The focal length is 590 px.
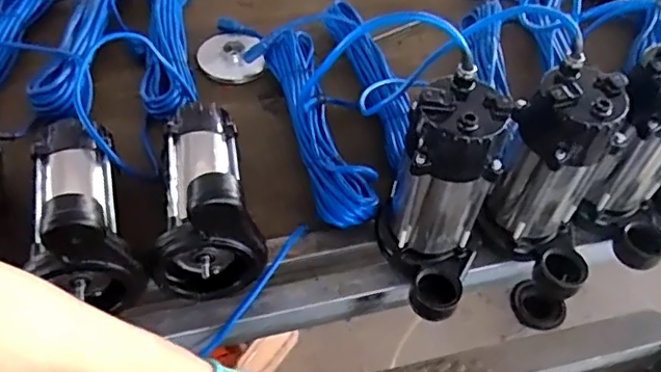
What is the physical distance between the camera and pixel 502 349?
2.188 ft

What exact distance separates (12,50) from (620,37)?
3.355 ft

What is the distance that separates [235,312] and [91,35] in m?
0.53

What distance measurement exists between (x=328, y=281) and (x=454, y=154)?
0.24 meters

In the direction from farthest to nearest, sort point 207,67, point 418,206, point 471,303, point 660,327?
point 471,303
point 207,67
point 660,327
point 418,206

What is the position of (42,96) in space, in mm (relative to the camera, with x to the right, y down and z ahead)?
(-399, -124, 815)

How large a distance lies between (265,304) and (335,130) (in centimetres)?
36.3

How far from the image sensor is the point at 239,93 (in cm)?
90.9

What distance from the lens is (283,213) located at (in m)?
0.76

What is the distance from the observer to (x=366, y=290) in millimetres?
695

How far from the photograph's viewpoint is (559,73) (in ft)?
1.98

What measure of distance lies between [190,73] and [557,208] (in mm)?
568

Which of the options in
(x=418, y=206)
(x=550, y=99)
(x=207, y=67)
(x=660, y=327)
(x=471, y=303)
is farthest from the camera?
(x=471, y=303)

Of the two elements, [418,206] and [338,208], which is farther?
[338,208]

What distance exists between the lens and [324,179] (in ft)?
2.43

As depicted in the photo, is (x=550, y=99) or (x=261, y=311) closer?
(x=550, y=99)

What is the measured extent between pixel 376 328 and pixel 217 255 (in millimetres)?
992

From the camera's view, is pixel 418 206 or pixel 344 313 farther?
pixel 344 313

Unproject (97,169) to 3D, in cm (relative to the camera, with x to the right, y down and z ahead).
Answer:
(-27.7, -1.9, 70.1)

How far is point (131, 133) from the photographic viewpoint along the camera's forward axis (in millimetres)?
895

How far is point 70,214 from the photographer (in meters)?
0.54

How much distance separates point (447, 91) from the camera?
1.893 ft

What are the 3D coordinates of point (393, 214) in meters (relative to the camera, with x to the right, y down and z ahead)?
(0.076, 0.035, 0.712)
